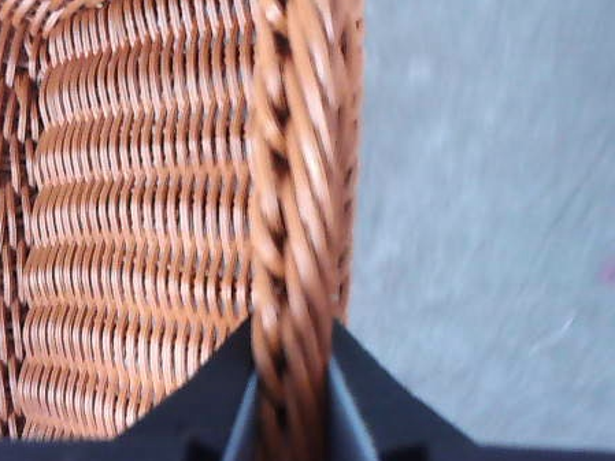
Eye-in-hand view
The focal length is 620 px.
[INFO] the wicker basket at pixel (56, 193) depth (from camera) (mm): 223
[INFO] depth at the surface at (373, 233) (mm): 293
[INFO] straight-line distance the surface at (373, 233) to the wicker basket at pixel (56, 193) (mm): 142
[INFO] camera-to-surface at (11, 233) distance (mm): 227
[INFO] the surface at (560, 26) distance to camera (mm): 276
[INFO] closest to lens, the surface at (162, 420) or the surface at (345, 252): surface at (162, 420)
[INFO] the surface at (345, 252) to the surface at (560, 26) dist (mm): 210
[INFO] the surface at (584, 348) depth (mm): 261
